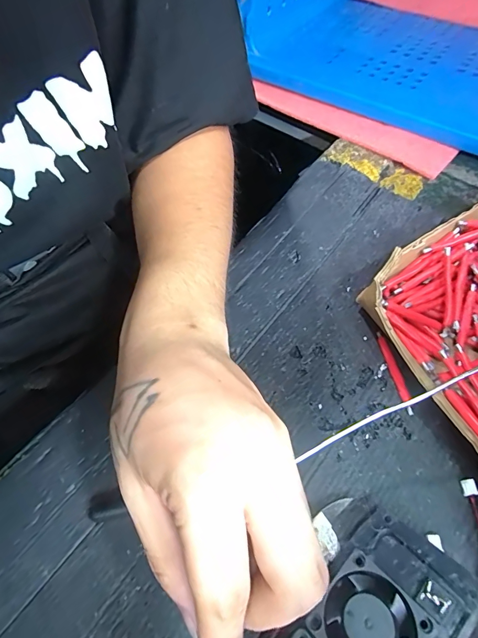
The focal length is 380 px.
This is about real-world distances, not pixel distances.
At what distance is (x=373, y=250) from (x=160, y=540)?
0.250m

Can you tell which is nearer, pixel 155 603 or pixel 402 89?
pixel 155 603

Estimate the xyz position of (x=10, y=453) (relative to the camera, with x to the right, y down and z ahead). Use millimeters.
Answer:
(-182, 107, 302)

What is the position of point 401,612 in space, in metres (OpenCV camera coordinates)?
(0.070, 0.127, 0.164)

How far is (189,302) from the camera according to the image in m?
0.202

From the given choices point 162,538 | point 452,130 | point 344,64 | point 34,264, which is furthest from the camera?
point 344,64

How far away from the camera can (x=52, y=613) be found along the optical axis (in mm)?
199

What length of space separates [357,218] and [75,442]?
274 mm

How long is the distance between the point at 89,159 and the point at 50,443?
7.16 inches

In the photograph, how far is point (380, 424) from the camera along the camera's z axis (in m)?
0.238

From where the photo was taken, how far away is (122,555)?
0.211 meters

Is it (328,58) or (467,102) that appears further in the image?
(328,58)

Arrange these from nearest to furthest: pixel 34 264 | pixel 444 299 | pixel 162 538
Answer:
pixel 162 538 → pixel 444 299 → pixel 34 264

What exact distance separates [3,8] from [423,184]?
319 mm

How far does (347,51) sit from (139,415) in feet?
1.531

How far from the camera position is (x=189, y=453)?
0.133 m

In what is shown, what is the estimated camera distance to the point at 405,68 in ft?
1.299

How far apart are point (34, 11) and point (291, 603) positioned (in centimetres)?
25.9

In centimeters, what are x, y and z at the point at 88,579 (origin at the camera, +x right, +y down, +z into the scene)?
(-8.2, 14.2, 20.6)

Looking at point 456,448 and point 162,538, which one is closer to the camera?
point 162,538

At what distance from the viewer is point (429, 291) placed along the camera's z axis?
0.837ft

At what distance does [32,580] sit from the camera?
0.206 m

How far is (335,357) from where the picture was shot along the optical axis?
0.857 ft
